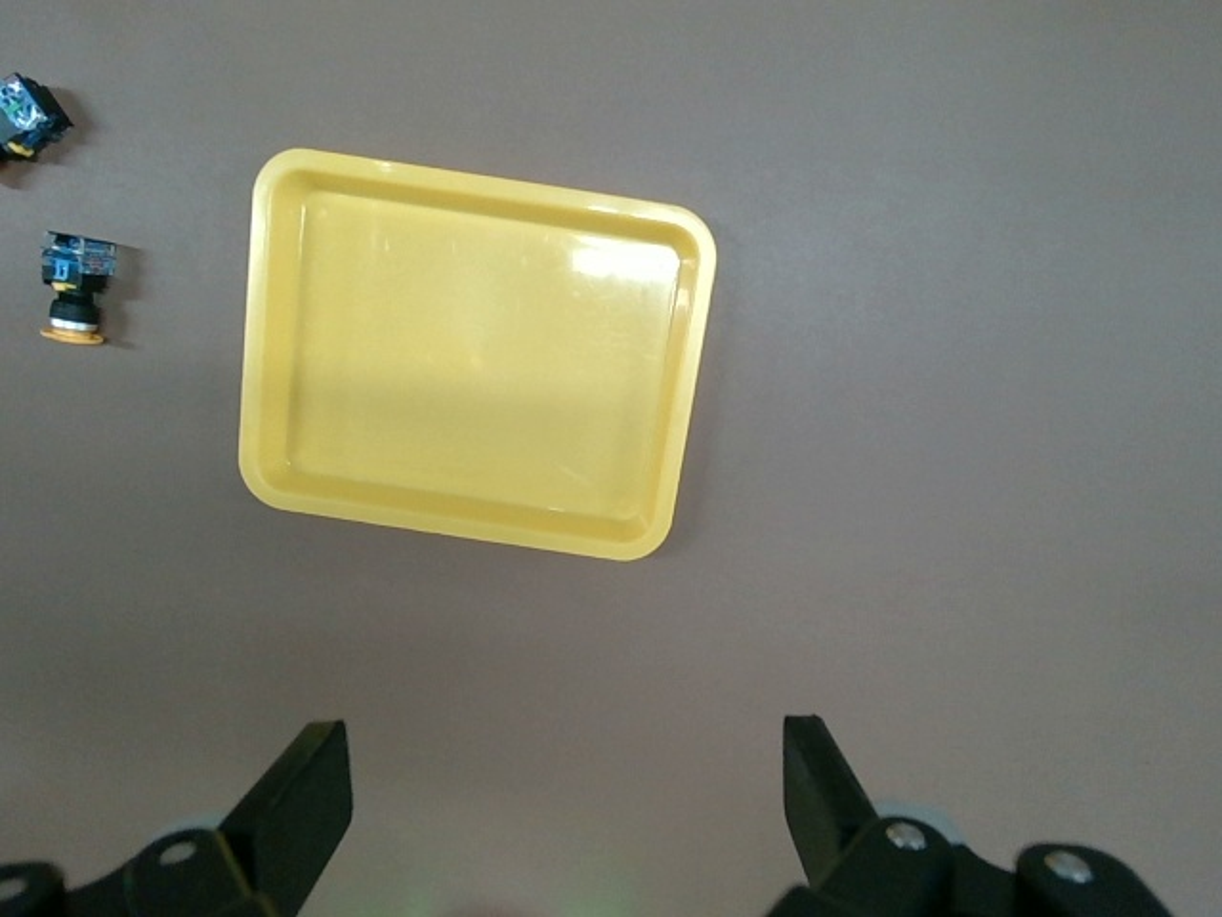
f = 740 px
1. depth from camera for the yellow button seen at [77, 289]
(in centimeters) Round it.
Depth: 53 cm.
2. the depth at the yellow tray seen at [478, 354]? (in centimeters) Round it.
57 cm.
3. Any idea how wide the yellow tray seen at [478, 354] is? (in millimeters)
About 334 mm across.
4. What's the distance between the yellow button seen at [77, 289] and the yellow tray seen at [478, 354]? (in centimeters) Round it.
Roughly 29 cm.
